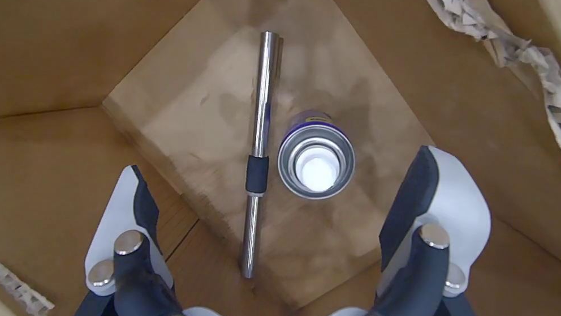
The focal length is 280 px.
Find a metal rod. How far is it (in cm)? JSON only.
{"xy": [260, 122], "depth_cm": 23.5}
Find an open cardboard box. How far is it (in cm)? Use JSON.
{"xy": [36, 77], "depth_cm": 16.1}
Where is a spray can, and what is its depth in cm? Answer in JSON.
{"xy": [318, 164], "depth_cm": 14.2}
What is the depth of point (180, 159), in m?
0.257
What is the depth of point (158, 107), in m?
0.247
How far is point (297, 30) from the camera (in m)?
0.228
